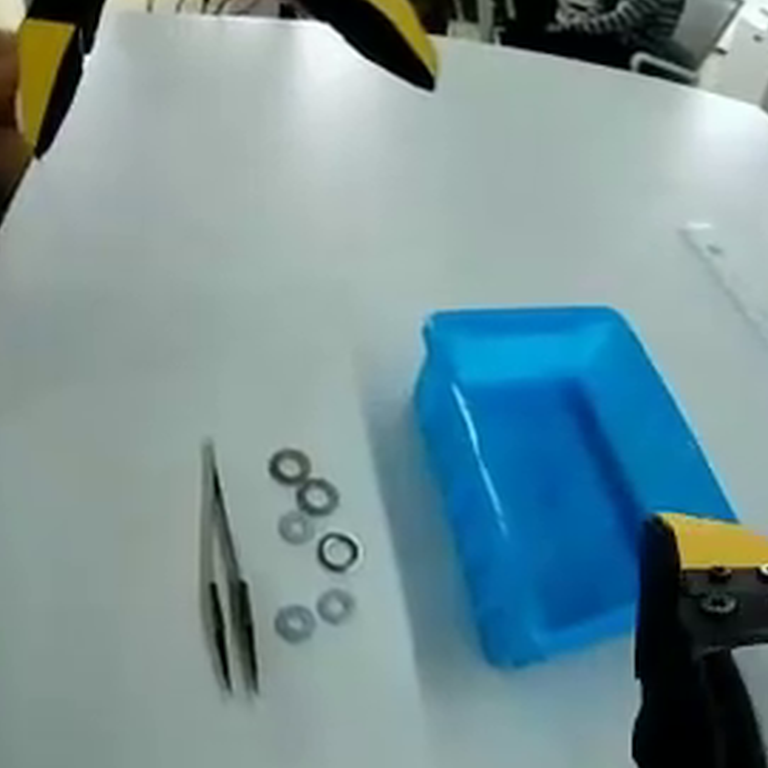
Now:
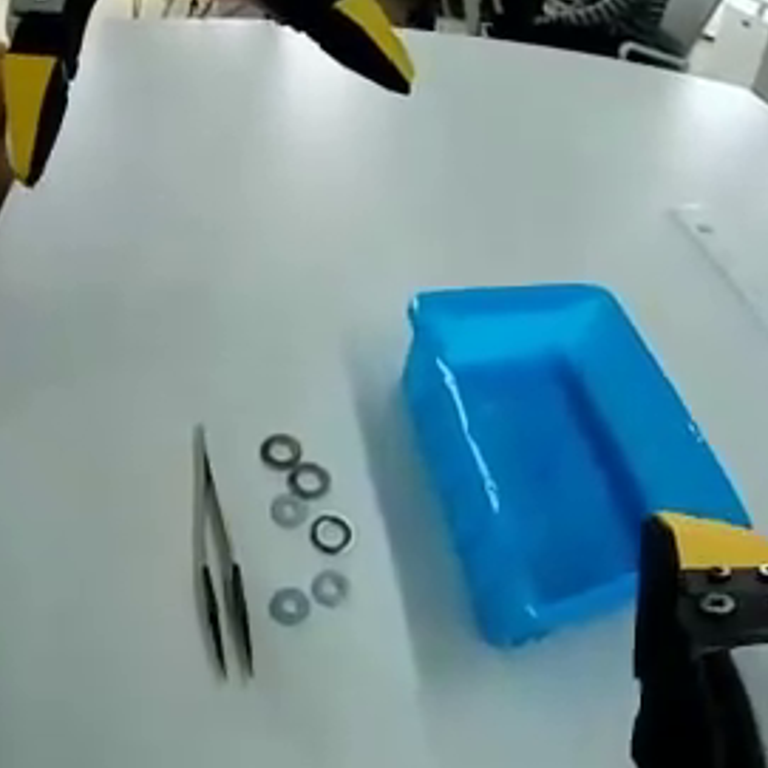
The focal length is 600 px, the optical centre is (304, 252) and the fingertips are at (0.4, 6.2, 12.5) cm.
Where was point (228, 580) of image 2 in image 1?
[235, 596]
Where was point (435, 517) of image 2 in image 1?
[443, 538]
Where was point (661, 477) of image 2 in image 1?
[666, 500]
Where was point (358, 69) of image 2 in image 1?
[384, 63]
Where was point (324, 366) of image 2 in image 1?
[334, 382]
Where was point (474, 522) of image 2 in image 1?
[482, 546]
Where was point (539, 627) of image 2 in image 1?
[543, 651]
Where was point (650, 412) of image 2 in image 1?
[657, 436]
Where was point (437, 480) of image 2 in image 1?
[447, 501]
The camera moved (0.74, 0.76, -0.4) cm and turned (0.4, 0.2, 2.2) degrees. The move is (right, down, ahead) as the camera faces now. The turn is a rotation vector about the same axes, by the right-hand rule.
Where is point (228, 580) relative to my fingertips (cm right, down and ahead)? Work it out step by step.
Same point in image 1: (235, 596)
Lens distortion: too large to triangulate
Depth by eye ≈ 21.4 cm
Right of the camera ≈ -3.0 cm
Down from the camera ≈ 13.2 cm
Offset = (right, down, depth) - fingertips = (-3.0, 13.2, 21.4) - (0.4, 6.2, 12.5) = (-3.4, 7.0, 8.9) cm
Between the fingers? no
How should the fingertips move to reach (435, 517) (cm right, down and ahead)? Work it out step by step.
Same point in image 1: (443, 538)
Lens distortion: too large to triangulate
Depth by eye ≈ 24.6 cm
Right of the camera ≈ 5.9 cm
Down from the camera ≈ 11.9 cm
Offset = (right, down, depth) - fingertips = (5.9, 11.9, 24.6) - (0.4, 6.2, 12.5) = (5.5, 5.7, 12.1) cm
Between the fingers? no
